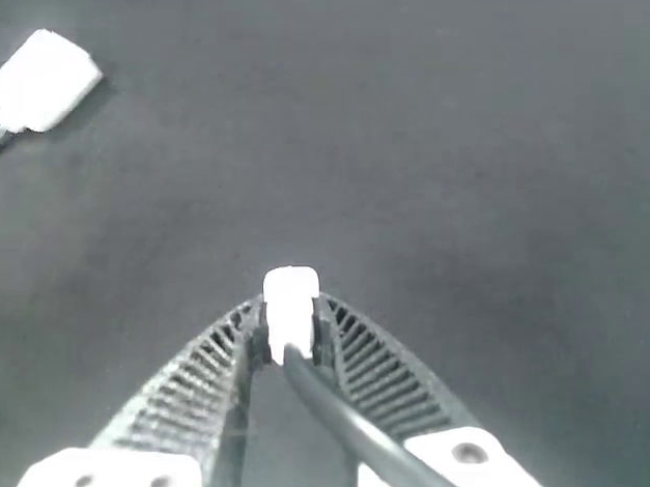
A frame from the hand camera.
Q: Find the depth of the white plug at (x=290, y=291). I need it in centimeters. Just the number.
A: 12.8
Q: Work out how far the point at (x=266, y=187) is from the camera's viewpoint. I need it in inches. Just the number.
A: 9.7
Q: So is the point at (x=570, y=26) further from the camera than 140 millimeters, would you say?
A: Yes.
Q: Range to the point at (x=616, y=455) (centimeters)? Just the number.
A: 21.5
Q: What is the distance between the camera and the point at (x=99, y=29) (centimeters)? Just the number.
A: 27.3
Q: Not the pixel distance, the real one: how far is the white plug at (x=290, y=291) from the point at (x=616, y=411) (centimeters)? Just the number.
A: 18.4
